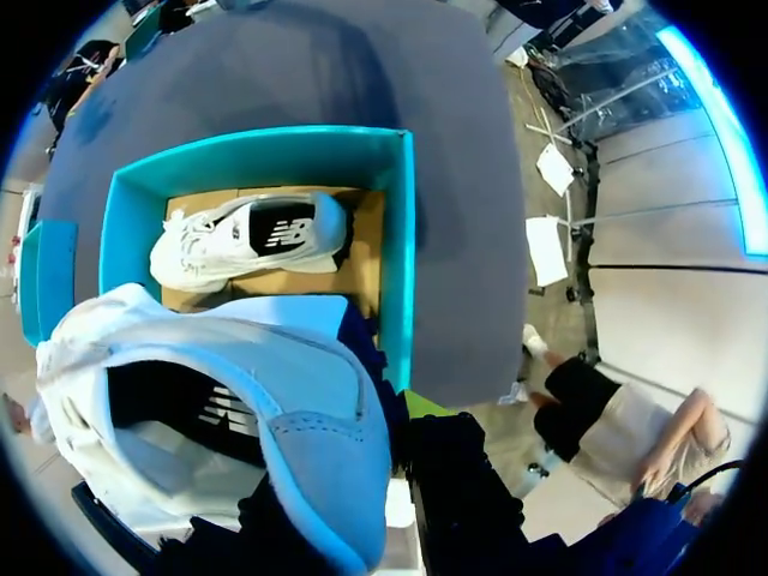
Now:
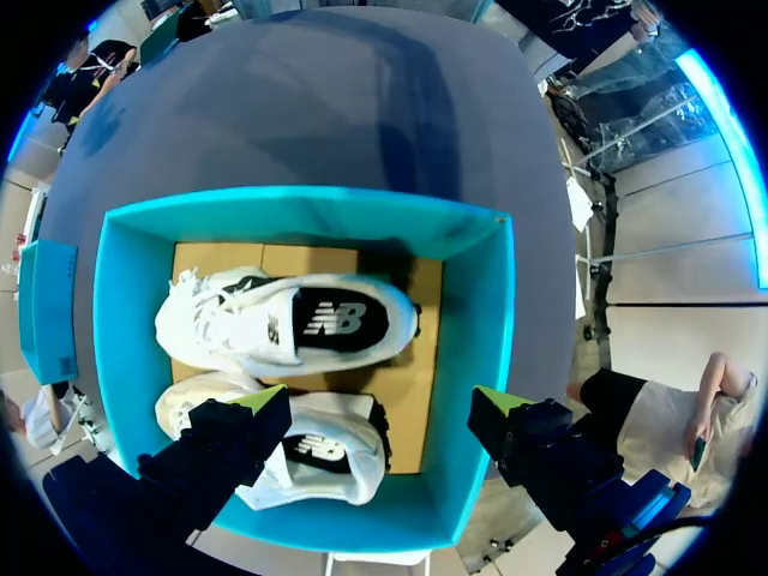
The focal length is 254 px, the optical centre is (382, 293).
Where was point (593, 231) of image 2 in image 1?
[574, 195]
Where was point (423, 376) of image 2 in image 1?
[370, 289]
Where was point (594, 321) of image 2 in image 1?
[577, 283]
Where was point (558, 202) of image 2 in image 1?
[503, 145]
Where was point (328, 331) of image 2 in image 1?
[283, 242]
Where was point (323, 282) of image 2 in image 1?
[275, 197]
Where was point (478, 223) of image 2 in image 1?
[383, 141]
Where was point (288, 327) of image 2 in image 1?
[246, 225]
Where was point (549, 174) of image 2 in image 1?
[493, 122]
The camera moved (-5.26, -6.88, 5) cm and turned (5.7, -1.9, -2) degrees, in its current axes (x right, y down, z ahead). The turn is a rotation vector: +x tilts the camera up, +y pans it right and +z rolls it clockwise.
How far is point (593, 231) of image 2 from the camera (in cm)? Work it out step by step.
Match in image 1: (574, 195)
Lens distortion: too large to triangulate
Depth ≈ 119.5 cm
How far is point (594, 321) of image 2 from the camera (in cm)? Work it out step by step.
Match in image 1: (577, 283)
Lens distortion: too large to triangulate
Depth ≈ 117.4 cm
